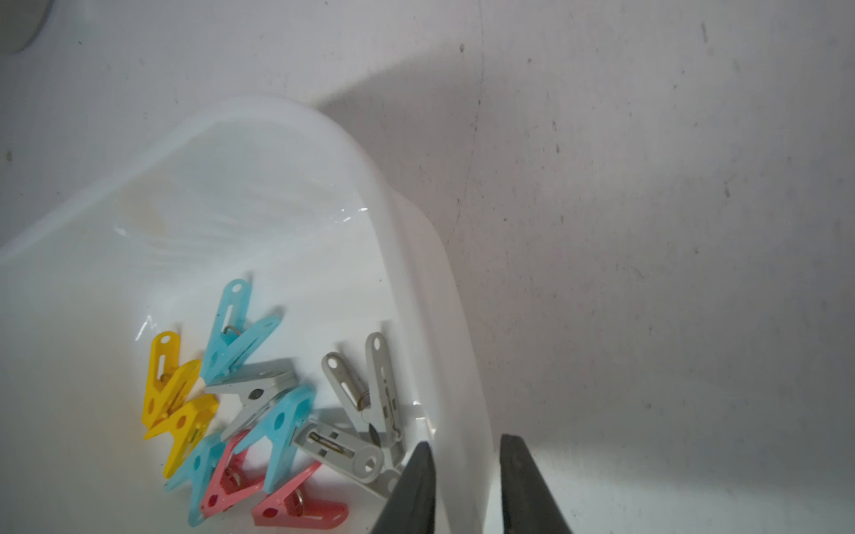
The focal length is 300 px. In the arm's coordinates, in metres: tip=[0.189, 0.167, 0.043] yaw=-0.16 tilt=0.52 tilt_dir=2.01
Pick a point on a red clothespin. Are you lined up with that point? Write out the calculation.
Red clothespin: at (230, 488)
Where the gripper would land: (456, 448)
Gap right in the picture ≈ -0.126 m
Gap up in the picture ≈ -0.054 m
Picture right, in the arm's axes = (cos(yaw), sin(yaw)) = (cos(-0.16), sin(-0.16)) = (0.987, -0.159)
Picture up, in the arm's axes = (-sin(yaw), cos(yaw)) = (0.159, 0.987)
Move = gap right × picture right + gap up × picture up = -0.126 × (0.987, -0.159) + (-0.054) × (0.159, 0.987) = (-0.133, -0.033) m
New position = tip + move = (0.189, 0.167) + (-0.133, -0.033) = (0.056, 0.134) m
Length of the move = √((-0.133)² + (-0.033)²) = 0.137 m
Lined up (within 0.02 m)? 0.137 ≥ 0.02, so no
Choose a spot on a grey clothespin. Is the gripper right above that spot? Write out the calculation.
Grey clothespin: at (259, 382)
Where the gripper would land: (456, 448)
Gap right in the picture ≈ -0.110 m
Gap up in the picture ≈ -0.003 m
Picture right, in the arm's axes = (cos(yaw), sin(yaw)) = (cos(-0.16), sin(-0.16)) = (0.987, -0.159)
Picture up, in the arm's axes = (-sin(yaw), cos(yaw)) = (0.159, 0.987)
Move = gap right × picture right + gap up × picture up = -0.110 × (0.987, -0.159) + (-0.003) × (0.159, 0.987) = (-0.109, 0.015) m
New position = tip + move = (0.189, 0.167) + (-0.109, 0.015) = (0.080, 0.182) m
Length of the move = √((-0.109)² + 0.015²) = 0.110 m
Lined up (within 0.02 m)? 0.110 ≥ 0.02, so no
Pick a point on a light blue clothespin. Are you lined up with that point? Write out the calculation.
Light blue clothespin: at (286, 418)
Where the gripper would land: (456, 448)
Gap right in the picture ≈ -0.093 m
Gap up in the picture ≈ -0.016 m, ignoring height (the point only appears above the landing spot because of the viewpoint)
Picture right, in the arm's axes = (cos(yaw), sin(yaw)) = (cos(-0.16), sin(-0.16)) = (0.987, -0.159)
Picture up, in the arm's axes = (-sin(yaw), cos(yaw)) = (0.159, 0.987)
Move = gap right × picture right + gap up × picture up = -0.093 × (0.987, -0.159) + (-0.016) × (0.159, 0.987) = (-0.094, -0.001) m
New position = tip + move = (0.189, 0.167) + (-0.094, -0.001) = (0.095, 0.166) m
Length of the move = √((-0.094)² + (-0.001)²) = 0.094 m
Lined up (within 0.02 m)? 0.094 ≥ 0.02, so no
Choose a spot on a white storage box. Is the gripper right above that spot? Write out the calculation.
White storage box: at (256, 195)
Where the gripper would land: (456, 448)
Gap right in the picture ≈ -0.094 m
Gap up in the picture ≈ 0.082 m
Picture right, in the arm's axes = (cos(yaw), sin(yaw)) = (cos(-0.16), sin(-0.16)) = (0.987, -0.159)
Picture up, in the arm's axes = (-sin(yaw), cos(yaw)) = (0.159, 0.987)
Move = gap right × picture right + gap up × picture up = -0.094 × (0.987, -0.159) + 0.082 × (0.159, 0.987) = (-0.080, 0.096) m
New position = tip + move = (0.189, 0.167) + (-0.080, 0.096) = (0.109, 0.263) m
Length of the move = √((-0.080)² + 0.096²) = 0.125 m
Lined up (within 0.02 m)? 0.125 ≥ 0.02, so no
